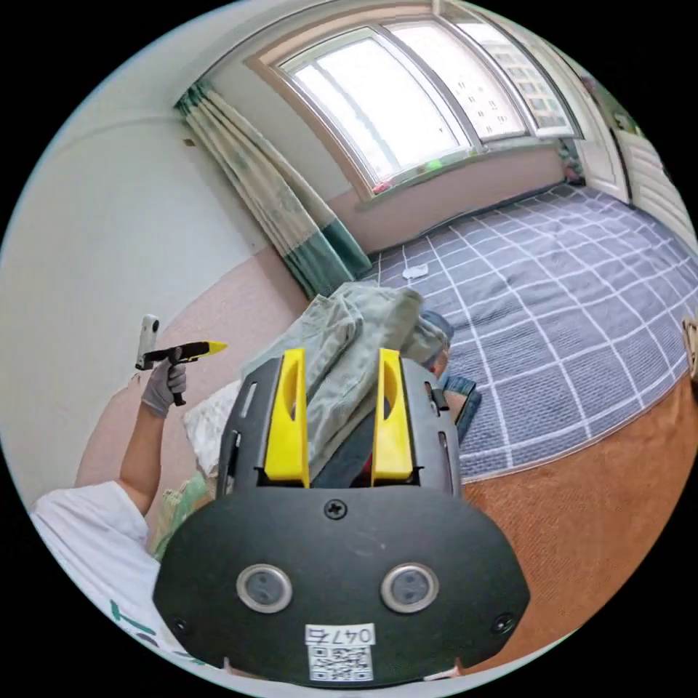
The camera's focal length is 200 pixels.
Camera distance of point (454, 351)? Answer: 46.4 cm
How far away from the viewer does point (520, 463) sit? Answer: 22.7 cm
Depth-wise, point (350, 183) or point (234, 270): which comes first? Answer: Point (234, 270)
Point (400, 199) — depth? Answer: 100.9 cm
So is point (374, 218) further from the camera than 200 cm, would you say? Answer: Nope
